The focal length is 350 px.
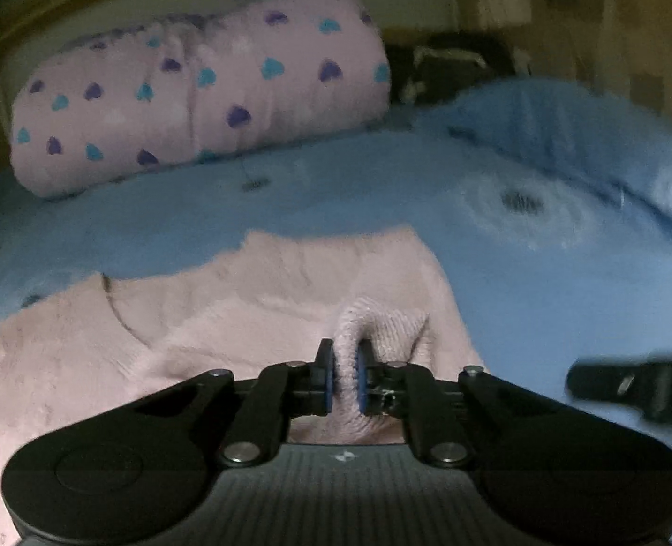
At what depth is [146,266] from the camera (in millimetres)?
334

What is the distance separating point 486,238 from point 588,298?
116 mm

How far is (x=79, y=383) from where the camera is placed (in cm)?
19.7

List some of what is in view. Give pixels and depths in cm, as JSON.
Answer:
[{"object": "small pink knitted cardigan", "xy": [235, 310], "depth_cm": 18.2}]

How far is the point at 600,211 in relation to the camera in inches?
12.93

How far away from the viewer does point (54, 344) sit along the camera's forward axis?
229mm

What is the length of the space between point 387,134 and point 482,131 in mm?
192

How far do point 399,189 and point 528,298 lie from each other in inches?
9.23

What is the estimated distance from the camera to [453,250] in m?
0.300

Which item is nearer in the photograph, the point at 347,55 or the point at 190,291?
the point at 190,291

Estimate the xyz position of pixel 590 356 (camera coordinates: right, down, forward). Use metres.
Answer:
(0.165, 0.056, 0.180)

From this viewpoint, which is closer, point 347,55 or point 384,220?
point 384,220

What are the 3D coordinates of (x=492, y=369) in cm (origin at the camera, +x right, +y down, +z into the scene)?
(9.4, 5.9, 19.1)

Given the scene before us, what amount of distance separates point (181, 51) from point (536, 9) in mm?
984

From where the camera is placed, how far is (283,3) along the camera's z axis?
1.784 feet

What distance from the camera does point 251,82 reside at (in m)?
0.543

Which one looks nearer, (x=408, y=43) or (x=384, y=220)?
(x=384, y=220)

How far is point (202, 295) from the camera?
10.68 inches
